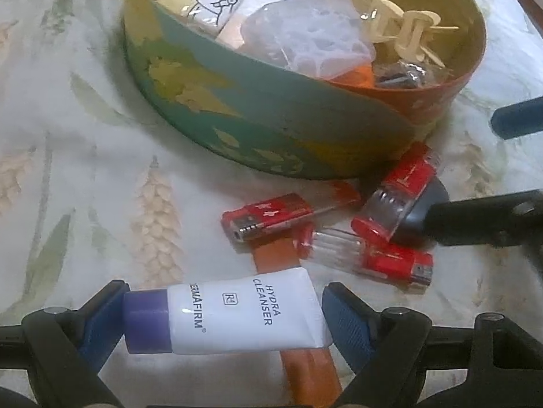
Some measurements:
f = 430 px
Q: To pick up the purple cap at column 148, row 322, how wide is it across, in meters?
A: 0.015
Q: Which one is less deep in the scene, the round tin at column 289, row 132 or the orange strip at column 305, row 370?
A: orange strip
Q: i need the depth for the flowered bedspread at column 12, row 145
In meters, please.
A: 0.234
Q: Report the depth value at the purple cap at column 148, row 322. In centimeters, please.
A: 13.1
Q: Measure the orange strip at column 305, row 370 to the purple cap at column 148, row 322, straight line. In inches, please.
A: 3.8
